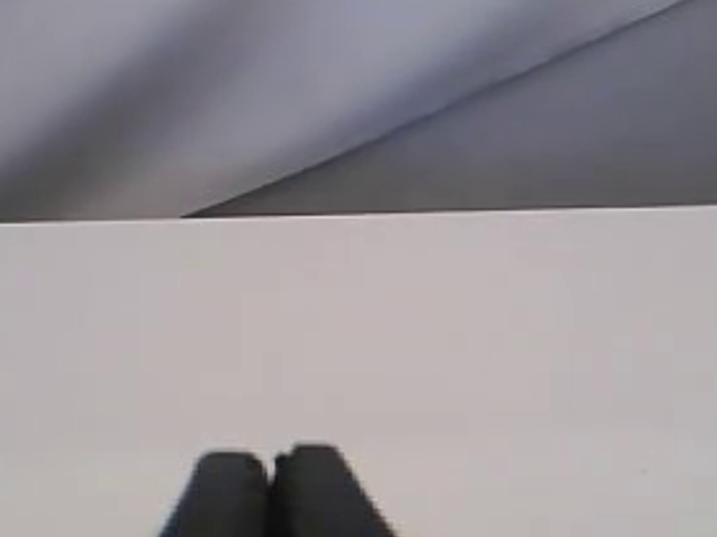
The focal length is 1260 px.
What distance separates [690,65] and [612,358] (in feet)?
1.420

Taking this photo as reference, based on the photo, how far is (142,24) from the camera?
881 mm

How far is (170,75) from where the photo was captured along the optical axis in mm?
898

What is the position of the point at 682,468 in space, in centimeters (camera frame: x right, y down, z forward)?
(12.2, 7.6, 49.3)

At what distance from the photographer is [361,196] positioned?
95.7 cm

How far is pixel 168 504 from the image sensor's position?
46.6cm

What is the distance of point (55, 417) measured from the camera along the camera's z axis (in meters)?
0.518

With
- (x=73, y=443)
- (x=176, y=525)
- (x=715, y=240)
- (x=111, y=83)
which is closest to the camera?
(x=176, y=525)

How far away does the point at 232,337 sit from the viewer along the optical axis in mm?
581

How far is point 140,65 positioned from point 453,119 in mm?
232

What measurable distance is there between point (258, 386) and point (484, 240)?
186mm

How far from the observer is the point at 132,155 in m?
0.922

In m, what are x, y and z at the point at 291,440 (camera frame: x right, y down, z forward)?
(-0.027, 0.069, 0.506)

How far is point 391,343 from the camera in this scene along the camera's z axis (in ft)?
1.896

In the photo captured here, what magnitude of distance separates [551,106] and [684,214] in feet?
0.822

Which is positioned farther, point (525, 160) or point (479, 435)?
point (525, 160)

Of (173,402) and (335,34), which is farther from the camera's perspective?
(335,34)

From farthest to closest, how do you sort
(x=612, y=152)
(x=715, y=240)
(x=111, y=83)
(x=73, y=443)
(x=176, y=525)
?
(x=612, y=152)
(x=111, y=83)
(x=715, y=240)
(x=73, y=443)
(x=176, y=525)

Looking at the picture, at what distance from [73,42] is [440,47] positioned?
0.262 metres

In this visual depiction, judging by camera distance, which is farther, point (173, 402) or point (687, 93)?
point (687, 93)

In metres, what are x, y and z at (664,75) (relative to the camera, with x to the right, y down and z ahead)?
(0.220, -0.140, 0.939)

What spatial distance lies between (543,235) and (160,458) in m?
0.276

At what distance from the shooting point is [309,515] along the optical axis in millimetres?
100
